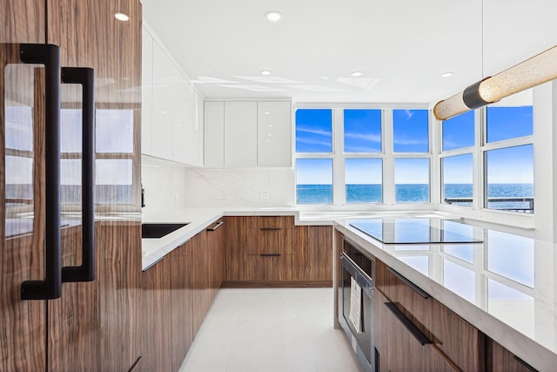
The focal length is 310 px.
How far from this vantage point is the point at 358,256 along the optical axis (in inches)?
73.0

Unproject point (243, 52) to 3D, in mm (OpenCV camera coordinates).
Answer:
(-304, -1150, 2693)

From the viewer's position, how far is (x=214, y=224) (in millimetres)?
3100

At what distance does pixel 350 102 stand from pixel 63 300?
4.28 m

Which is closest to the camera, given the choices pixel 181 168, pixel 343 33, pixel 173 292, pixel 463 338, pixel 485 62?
pixel 463 338

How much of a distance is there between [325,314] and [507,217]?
2.14 meters

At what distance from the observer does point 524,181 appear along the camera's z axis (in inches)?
119

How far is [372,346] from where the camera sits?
5.34 feet

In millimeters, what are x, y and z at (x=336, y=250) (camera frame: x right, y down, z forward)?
(455, 506, 2453)

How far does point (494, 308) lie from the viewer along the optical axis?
2.34 ft

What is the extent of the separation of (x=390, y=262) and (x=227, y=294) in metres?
2.52

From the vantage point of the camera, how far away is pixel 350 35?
2.39 meters

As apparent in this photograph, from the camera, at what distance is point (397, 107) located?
14.6 ft

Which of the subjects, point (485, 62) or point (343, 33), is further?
point (485, 62)

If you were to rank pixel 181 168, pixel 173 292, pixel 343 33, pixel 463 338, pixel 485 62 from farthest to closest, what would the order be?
pixel 181 168
pixel 485 62
pixel 343 33
pixel 173 292
pixel 463 338

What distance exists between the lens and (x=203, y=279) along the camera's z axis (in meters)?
2.54

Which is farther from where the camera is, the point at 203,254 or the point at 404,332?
the point at 203,254

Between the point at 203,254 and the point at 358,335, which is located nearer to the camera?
the point at 358,335

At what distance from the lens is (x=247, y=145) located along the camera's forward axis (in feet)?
13.1

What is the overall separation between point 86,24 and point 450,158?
449 centimetres

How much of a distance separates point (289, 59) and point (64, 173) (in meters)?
2.55

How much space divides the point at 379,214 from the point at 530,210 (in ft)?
5.32

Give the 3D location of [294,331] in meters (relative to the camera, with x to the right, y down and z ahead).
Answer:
(0.13, 1.16, 2.50)
